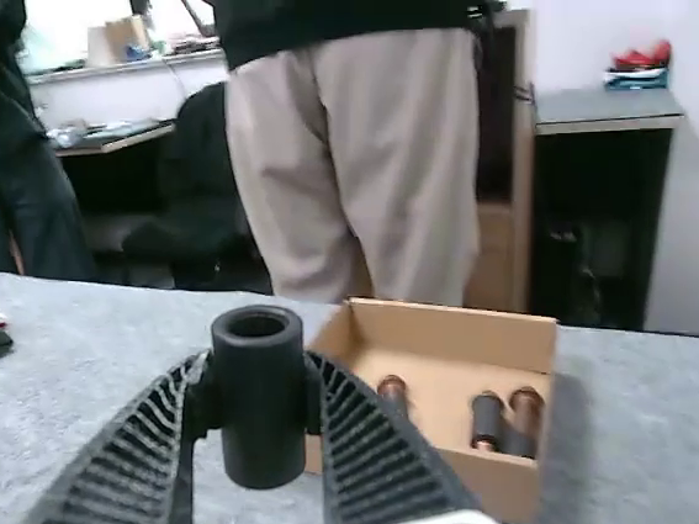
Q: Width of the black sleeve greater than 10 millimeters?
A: yep
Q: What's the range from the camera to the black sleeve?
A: 123 millimeters
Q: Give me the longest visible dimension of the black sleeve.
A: 44 millimeters
